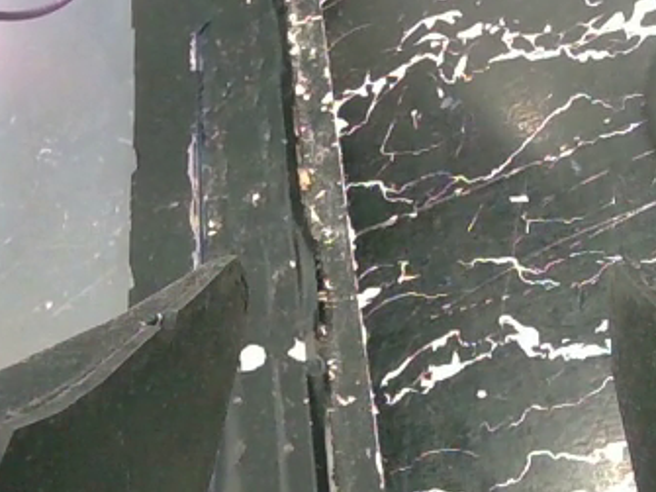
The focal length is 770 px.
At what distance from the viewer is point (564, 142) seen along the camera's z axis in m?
0.33

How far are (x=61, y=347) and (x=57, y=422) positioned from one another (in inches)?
0.97

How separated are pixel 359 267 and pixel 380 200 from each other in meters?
0.04

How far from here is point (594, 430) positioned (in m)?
0.29

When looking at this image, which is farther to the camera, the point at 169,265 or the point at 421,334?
the point at 169,265

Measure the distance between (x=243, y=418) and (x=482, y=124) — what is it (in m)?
0.19

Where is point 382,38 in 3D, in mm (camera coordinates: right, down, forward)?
(30, -115, 418)

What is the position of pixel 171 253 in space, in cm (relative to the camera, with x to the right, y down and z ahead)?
(-8.9, 0.4, 46.4)

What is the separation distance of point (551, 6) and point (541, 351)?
0.551ft

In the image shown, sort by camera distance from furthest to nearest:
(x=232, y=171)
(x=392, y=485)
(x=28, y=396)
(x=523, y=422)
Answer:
(x=232, y=171) > (x=392, y=485) > (x=523, y=422) > (x=28, y=396)

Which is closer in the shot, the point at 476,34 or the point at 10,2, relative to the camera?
the point at 476,34

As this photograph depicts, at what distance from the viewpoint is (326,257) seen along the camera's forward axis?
1.327 feet

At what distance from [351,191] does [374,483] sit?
5.60 inches

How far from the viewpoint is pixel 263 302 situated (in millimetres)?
416

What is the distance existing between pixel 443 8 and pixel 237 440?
24.5 cm

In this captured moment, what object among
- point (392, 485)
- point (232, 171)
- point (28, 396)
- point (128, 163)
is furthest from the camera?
point (128, 163)

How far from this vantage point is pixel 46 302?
20.52 inches

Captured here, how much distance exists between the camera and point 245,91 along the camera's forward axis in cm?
47.8

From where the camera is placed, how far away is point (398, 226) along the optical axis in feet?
1.23

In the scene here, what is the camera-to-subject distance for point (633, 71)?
1.057 ft

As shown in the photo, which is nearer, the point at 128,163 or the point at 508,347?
the point at 508,347

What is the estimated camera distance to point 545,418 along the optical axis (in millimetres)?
304

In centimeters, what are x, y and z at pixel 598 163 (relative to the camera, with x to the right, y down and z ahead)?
(11.7, -3.5, 32.0)
